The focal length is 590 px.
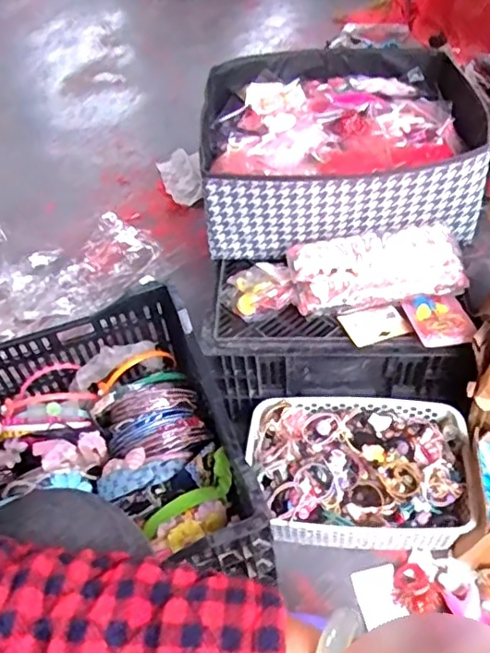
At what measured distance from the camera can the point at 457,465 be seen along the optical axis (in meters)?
0.783

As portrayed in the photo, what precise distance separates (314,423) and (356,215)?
0.301 m

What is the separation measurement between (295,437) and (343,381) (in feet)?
0.397

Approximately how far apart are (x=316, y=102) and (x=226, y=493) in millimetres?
602

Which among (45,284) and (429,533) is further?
(45,284)

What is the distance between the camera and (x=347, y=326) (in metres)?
0.823

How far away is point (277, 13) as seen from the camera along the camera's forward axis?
6.850ft

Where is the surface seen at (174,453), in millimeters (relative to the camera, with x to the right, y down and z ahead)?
(-93, 166, 775)

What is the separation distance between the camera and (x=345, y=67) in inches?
40.44

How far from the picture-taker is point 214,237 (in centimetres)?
89.7

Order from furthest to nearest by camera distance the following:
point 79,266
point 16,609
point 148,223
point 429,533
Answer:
point 148,223
point 79,266
point 429,533
point 16,609

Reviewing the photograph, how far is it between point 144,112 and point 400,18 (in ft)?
3.178

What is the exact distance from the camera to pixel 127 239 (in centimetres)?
120.1

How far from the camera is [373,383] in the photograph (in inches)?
34.94

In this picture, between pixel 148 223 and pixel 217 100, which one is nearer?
pixel 217 100

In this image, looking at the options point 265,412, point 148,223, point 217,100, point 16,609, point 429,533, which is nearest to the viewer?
point 16,609

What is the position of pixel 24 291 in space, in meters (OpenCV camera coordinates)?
(-0.422, -0.067, 1.137)

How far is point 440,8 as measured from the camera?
1761 millimetres

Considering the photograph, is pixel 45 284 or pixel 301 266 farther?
pixel 45 284

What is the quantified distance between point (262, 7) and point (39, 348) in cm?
168.4

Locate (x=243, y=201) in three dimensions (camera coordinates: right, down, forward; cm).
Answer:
(-0.2, -17.3, 81.9)

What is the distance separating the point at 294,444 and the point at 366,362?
0.157 metres

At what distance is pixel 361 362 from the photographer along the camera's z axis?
84.2 centimetres
